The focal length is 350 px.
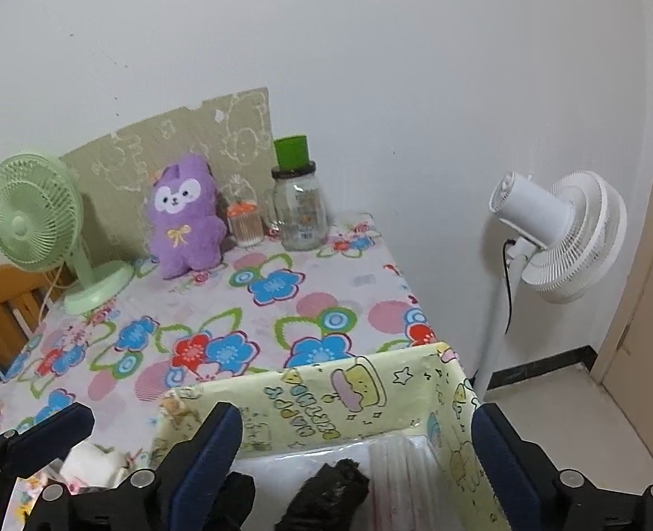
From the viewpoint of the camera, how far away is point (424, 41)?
54.9cm

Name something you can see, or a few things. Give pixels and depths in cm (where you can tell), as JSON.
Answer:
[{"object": "clear crinkly plastic bag", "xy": [406, 498]}, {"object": "fuzzy purple plush toy", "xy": [188, 215], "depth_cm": 55.5}]

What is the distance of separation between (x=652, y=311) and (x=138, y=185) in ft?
4.692

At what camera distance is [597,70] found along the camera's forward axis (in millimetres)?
551

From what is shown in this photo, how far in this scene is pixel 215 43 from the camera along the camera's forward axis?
52.1 centimetres

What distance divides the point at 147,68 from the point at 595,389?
168.1 centimetres

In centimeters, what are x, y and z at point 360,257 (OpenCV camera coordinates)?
(5.3, -1.2, 53.5)

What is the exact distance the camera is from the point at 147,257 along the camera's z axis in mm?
684

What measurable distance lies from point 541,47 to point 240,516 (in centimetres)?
88.4

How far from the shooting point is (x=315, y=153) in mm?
647

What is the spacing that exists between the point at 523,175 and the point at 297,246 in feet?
1.794

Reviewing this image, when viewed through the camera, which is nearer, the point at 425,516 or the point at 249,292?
the point at 425,516

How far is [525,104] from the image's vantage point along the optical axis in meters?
0.610

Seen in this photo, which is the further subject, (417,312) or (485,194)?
(485,194)

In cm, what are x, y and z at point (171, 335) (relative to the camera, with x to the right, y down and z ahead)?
(-21.2, 8.7, 42.7)

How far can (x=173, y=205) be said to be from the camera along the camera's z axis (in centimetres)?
55.8

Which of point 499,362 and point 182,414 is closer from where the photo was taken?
point 182,414

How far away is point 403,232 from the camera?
0.741 metres
